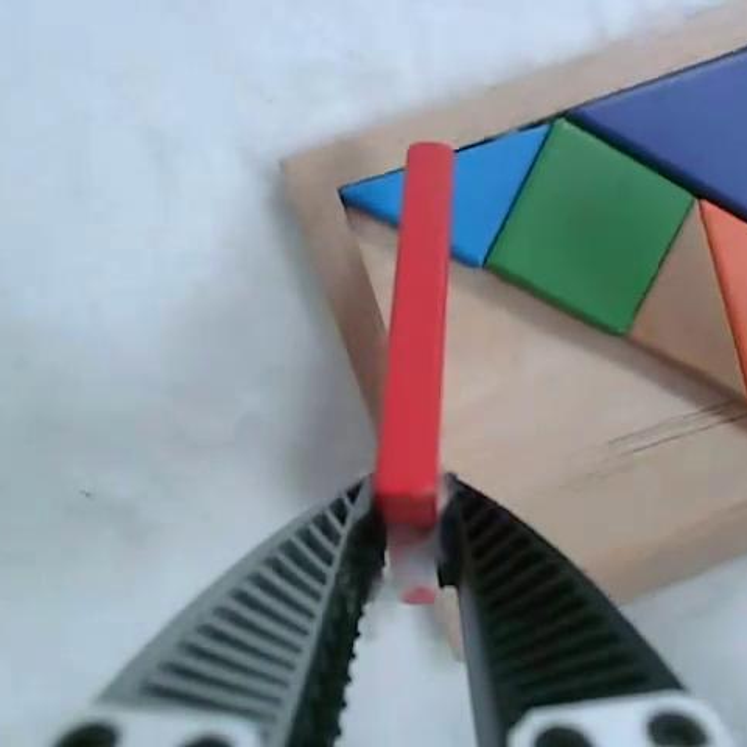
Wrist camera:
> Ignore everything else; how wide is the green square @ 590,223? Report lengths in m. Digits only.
0.033
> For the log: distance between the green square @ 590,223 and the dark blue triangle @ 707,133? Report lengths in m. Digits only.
0.028
